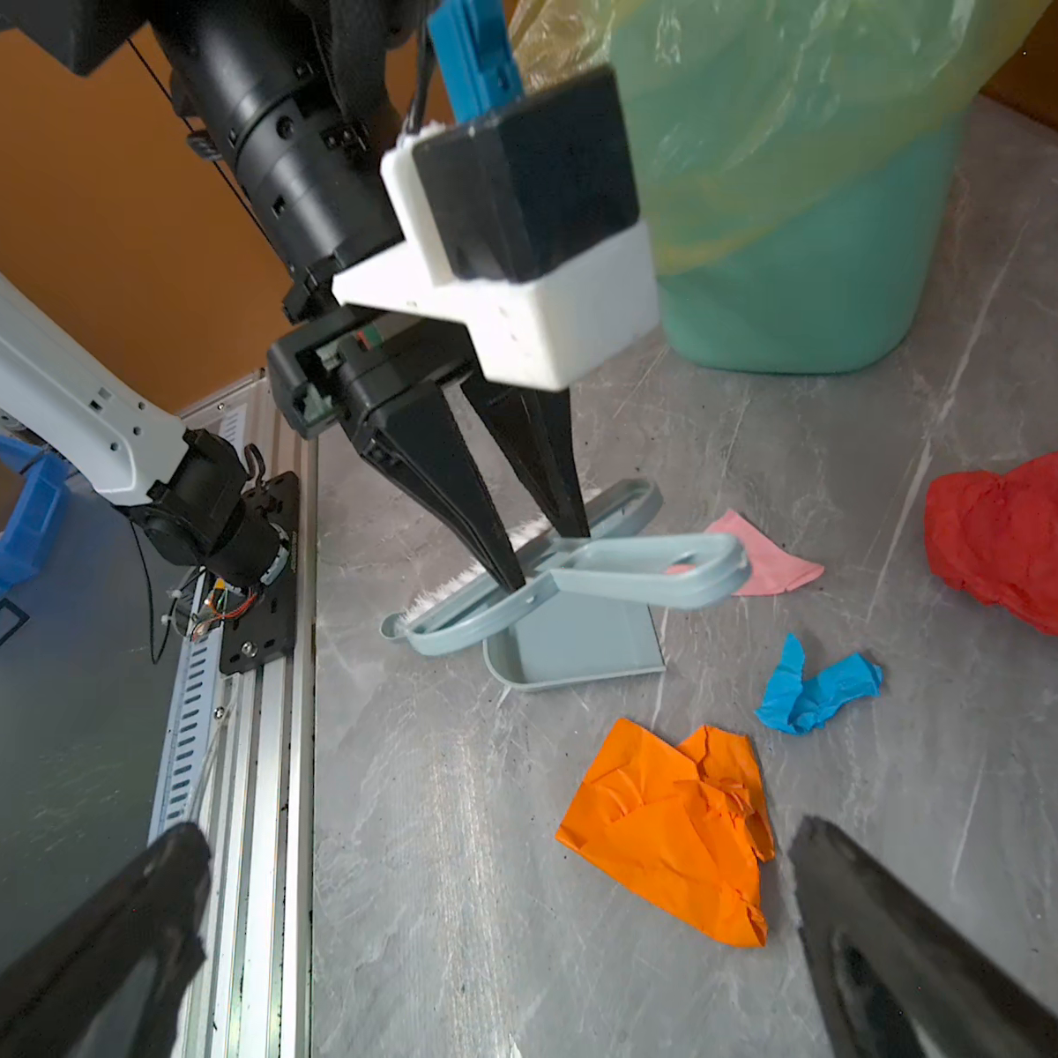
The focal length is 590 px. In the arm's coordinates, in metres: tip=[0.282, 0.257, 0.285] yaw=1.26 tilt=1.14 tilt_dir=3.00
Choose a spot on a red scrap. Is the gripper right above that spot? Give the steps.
Red scrap: pixel (1057, 538)
Where the gripper would land: (678, 944)
Gap right in the image: about 0.231 m
Gap up in the image: about 0.161 m
Image right, in the arm's axes = (cos(yaw), sin(yaw)) = (cos(1.26), sin(1.26)) = (0.306, 0.952)
Image up, in the arm's axes = (-sin(yaw), cos(yaw)) = (-0.952, 0.306)
Move = gap right * image right + gap up * image up = 0.231 * (0.306, 0.952) + 0.161 * (-0.952, 0.306) = (-0.083, 0.269) m
New position = tip + move = (0.282, 0.257) + (-0.083, 0.269) = (0.199, 0.526) m
Length of the move = sqrt((-0.083)^2 + 0.269^2) = 0.282 m
Lined up (within 0.02 m)? 0.282 >= 0.02, so no
